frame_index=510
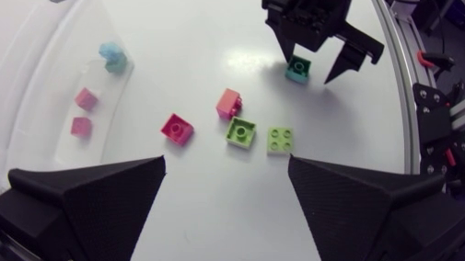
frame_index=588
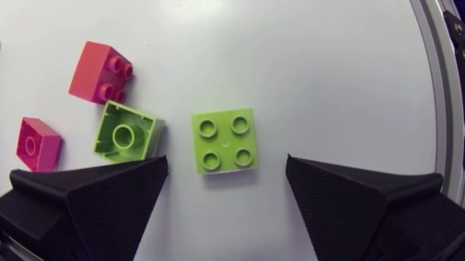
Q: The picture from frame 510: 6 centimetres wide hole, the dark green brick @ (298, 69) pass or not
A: Yes.
